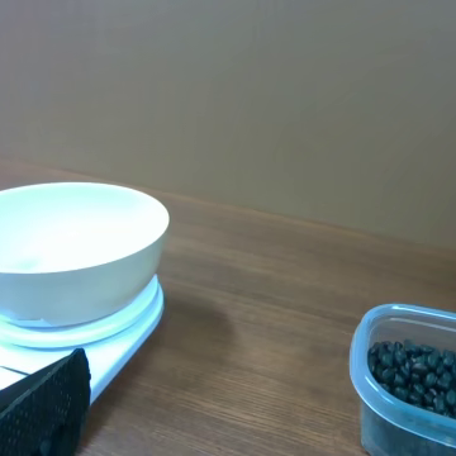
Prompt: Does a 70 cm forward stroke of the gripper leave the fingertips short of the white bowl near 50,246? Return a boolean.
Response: False

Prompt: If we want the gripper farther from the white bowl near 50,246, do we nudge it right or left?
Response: Right.

